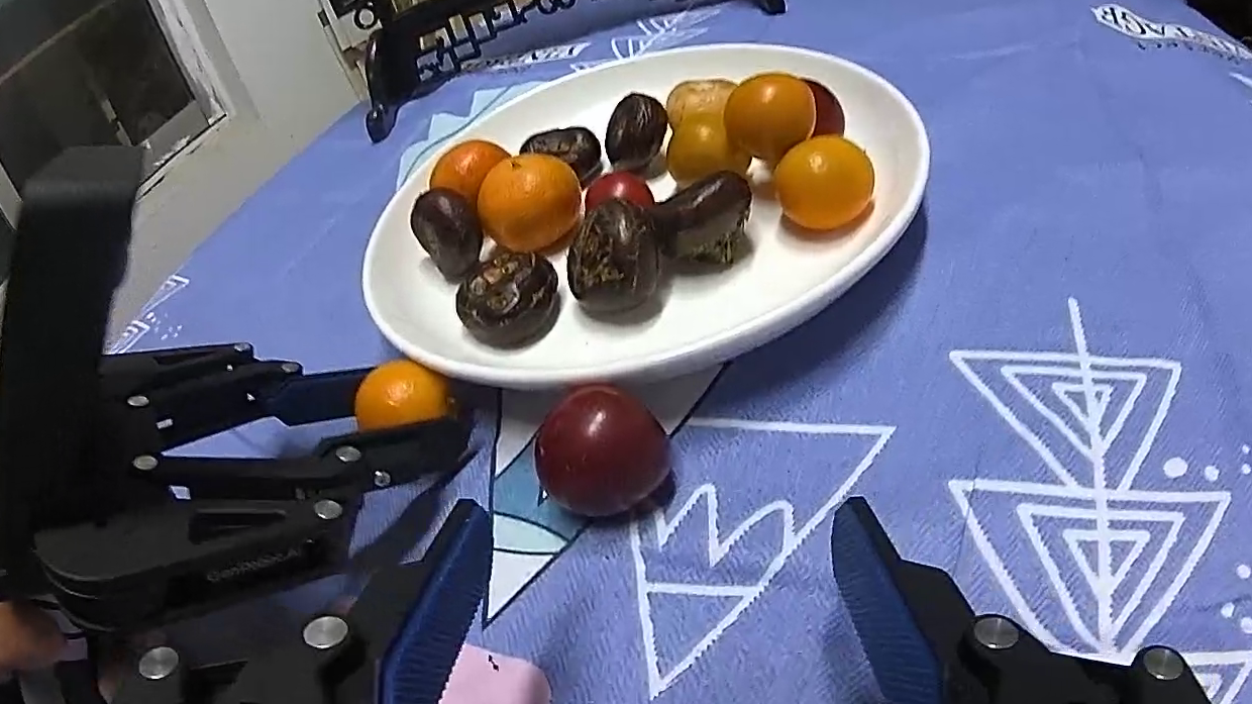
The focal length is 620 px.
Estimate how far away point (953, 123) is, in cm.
29.4
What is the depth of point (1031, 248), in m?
0.217
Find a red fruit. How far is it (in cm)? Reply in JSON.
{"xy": [603, 450], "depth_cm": 16.4}
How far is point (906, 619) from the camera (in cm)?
8.2
